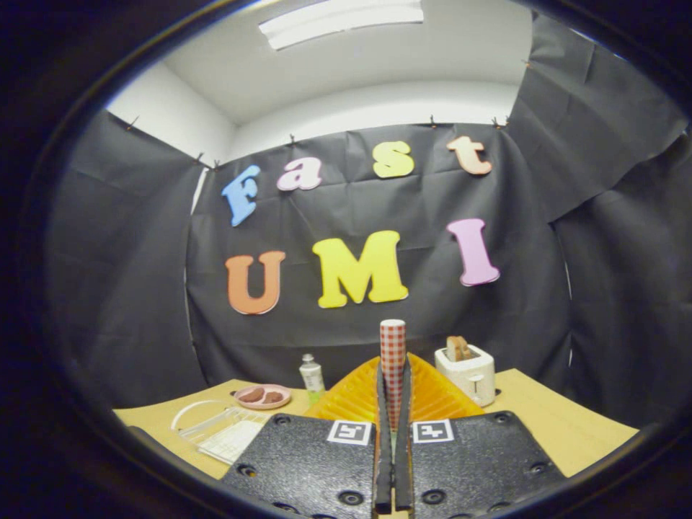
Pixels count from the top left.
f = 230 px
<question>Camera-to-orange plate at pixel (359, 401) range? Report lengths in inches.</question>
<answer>3.5 inches.</answer>
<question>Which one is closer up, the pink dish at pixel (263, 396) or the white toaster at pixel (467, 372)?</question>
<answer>The white toaster.</answer>
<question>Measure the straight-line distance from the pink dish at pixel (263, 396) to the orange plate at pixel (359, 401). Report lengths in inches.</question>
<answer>30.5 inches.</answer>
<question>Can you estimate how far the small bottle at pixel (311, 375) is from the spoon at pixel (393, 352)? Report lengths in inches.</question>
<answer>22.0 inches.</answer>
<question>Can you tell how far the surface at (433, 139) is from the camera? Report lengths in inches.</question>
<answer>40.0 inches.</answer>
